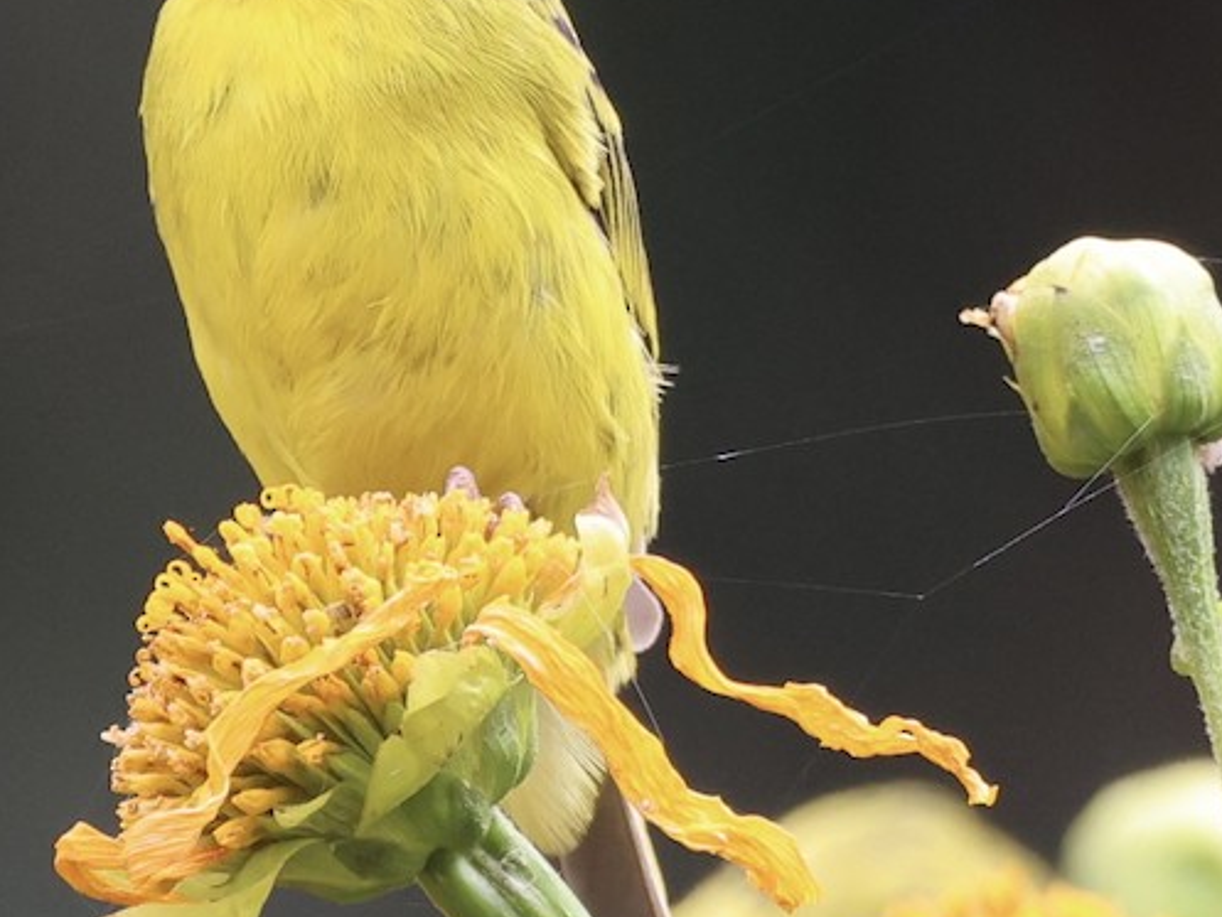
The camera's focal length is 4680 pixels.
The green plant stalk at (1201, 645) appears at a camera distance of 31.8 cm.
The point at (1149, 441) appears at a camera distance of 33.4 cm.
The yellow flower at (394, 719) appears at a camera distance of 32.2 cm.
